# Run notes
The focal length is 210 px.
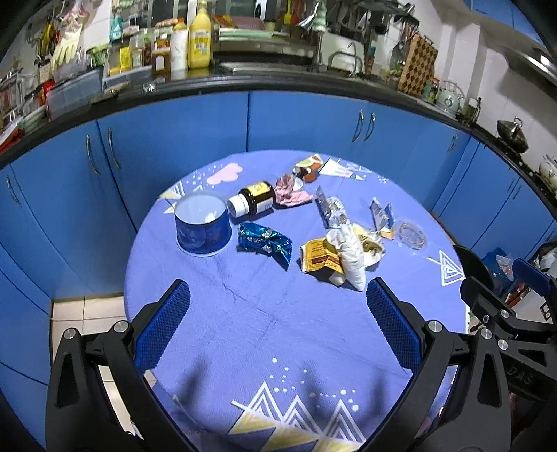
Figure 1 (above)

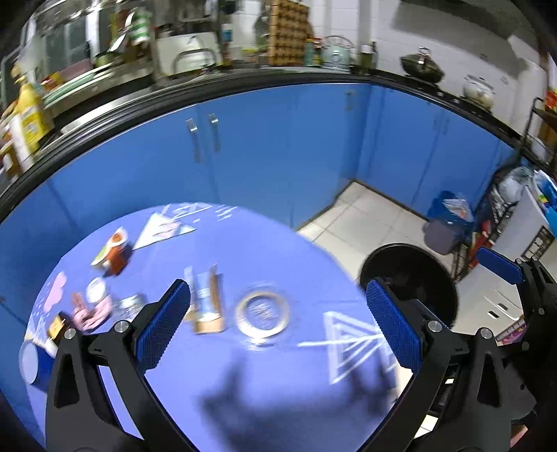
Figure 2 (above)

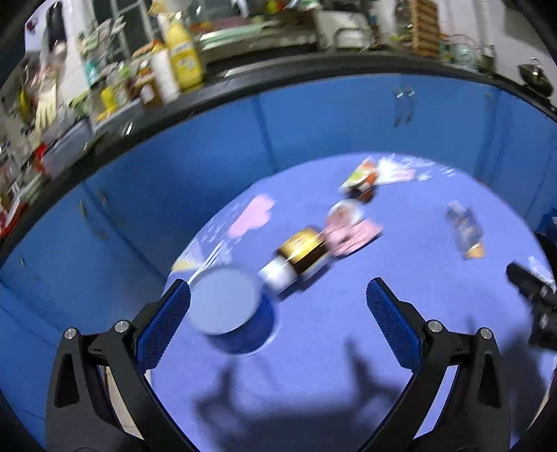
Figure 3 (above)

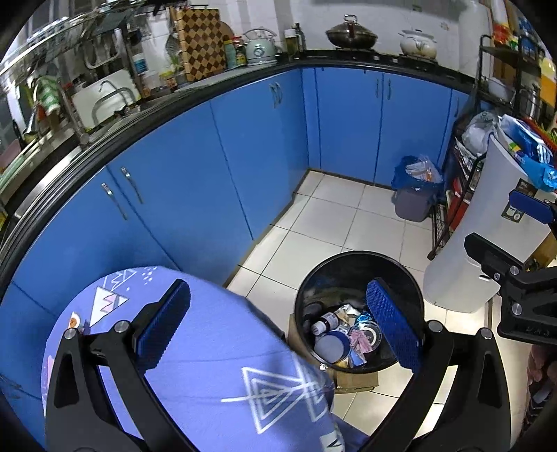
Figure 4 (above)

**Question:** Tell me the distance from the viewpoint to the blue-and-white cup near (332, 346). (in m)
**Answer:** 0.410 metres

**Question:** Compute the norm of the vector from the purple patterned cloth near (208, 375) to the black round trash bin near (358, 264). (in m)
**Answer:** 0.323 metres

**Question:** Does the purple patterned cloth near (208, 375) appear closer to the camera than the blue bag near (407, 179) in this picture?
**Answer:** yes

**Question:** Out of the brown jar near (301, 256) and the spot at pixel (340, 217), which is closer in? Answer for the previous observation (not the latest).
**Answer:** the brown jar near (301, 256)

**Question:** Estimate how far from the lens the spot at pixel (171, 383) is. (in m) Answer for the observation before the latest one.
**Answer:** 0.156 metres

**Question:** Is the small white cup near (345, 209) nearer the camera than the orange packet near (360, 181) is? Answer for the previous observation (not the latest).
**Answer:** yes

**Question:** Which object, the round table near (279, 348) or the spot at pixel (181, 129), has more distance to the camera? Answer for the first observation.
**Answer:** the spot at pixel (181, 129)

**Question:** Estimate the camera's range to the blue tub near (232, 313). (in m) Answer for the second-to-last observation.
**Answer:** 0.160 metres

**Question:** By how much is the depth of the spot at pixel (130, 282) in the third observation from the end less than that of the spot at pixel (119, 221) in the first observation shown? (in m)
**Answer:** 0.275 metres

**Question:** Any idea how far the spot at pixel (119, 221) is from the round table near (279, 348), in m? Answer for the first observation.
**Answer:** 0.594 metres

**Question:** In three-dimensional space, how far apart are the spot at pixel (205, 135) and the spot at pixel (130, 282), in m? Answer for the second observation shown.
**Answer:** 0.379 metres

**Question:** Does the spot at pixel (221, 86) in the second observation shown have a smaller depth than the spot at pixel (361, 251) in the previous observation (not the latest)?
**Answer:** no

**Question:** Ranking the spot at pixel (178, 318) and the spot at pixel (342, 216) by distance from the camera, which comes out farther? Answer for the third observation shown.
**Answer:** the spot at pixel (342, 216)

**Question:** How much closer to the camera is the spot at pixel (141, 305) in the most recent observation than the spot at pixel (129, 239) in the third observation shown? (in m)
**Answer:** 0.131 metres

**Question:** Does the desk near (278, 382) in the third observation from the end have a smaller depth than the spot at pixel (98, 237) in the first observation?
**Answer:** yes

